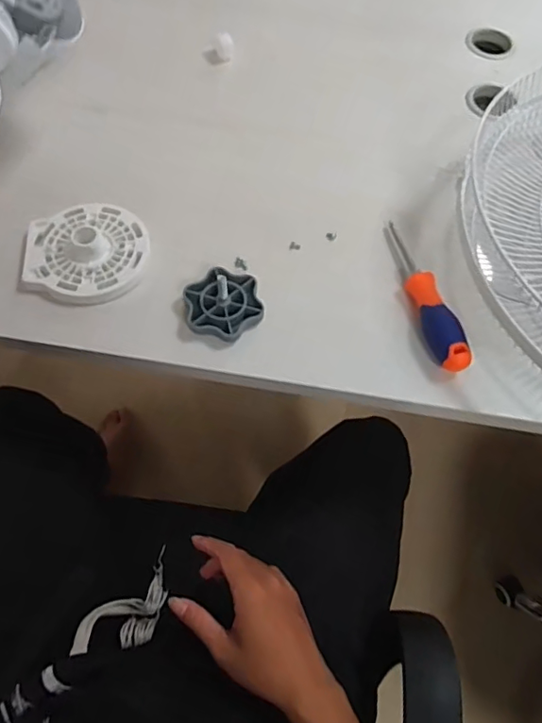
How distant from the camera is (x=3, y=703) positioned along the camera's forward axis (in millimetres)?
481

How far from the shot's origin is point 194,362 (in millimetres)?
511

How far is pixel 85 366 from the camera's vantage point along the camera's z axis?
1255 mm

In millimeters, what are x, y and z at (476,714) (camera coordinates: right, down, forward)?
(415, 714, 1082)

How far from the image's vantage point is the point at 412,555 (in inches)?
49.02

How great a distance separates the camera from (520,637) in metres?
1.09

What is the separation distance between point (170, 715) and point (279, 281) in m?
0.40

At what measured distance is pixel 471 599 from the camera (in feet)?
3.81

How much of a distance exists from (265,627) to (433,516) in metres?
0.92

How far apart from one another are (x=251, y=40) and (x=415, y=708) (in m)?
0.81

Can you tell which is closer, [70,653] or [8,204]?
[70,653]

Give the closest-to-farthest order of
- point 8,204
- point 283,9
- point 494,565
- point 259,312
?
1. point 259,312
2. point 8,204
3. point 283,9
4. point 494,565

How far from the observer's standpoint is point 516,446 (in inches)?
47.70

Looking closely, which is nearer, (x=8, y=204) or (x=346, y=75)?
(x=8, y=204)

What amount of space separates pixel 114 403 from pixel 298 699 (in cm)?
96.6

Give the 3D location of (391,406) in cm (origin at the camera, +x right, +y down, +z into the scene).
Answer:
(11.3, 4.2, 50.5)

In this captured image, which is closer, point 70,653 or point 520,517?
point 70,653

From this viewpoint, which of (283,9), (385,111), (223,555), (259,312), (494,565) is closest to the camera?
(223,555)

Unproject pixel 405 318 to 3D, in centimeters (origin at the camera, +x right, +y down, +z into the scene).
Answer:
(13.6, -4.3, 54.1)

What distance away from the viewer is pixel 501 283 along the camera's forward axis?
522 mm

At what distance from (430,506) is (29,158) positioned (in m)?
1.08

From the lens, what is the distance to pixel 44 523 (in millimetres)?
756

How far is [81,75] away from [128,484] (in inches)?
35.03
